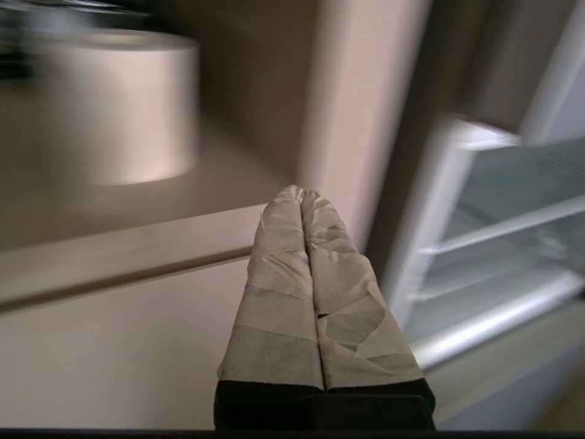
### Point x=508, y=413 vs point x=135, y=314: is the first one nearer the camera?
nope

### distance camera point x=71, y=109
223 mm

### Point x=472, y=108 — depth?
260 mm

